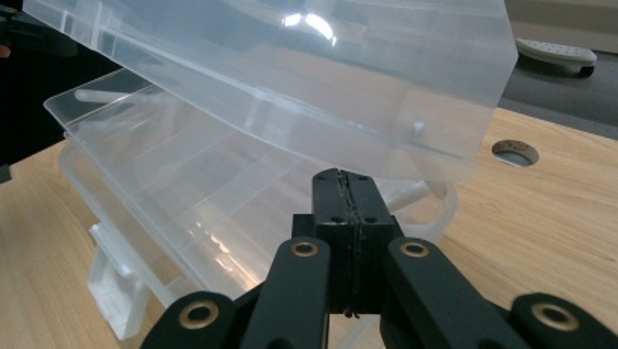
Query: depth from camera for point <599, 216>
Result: 30.9 centimeters.
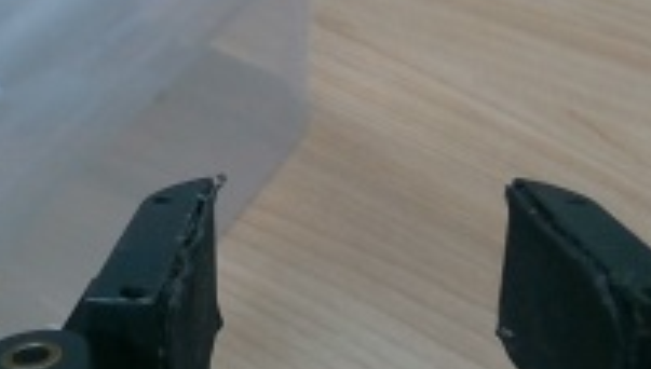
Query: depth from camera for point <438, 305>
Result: 23.2 centimeters.
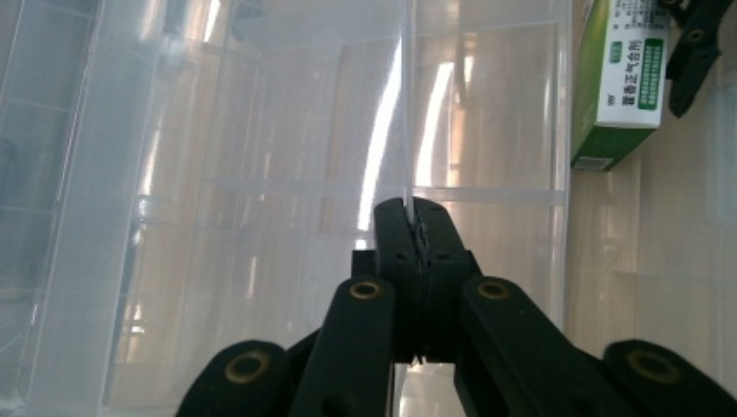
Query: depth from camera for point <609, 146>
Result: 21.5 centimeters.
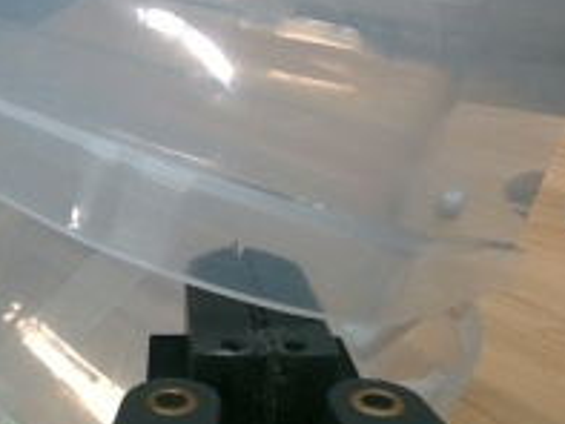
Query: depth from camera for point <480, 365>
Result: 32.1 centimeters.
